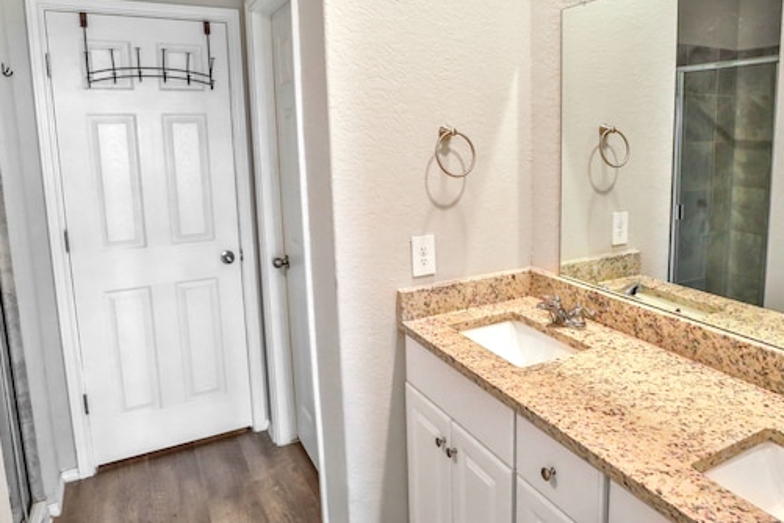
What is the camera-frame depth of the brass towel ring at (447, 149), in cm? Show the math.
Edge pixels: (455, 128), (455, 179)
Actual size across the view ≈ 17.1 cm
Size in the image = 179 − 128 = 51 px
Focal length ≈ 540 px
Distance = focal length × actual size / size in the image = 540 × 17.1 / 51 = 181.1 cm
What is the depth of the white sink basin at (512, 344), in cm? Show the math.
Edge pixels: (462, 332), (575, 352)
Actual size across the view ≈ 38.5 cm
Size in the image = √((575 − 462)² + (352 − 332)²) = 115 px
Distance = focal length × actual size / size in the image = 540 × 38.5 / 115 = 180.8 cm
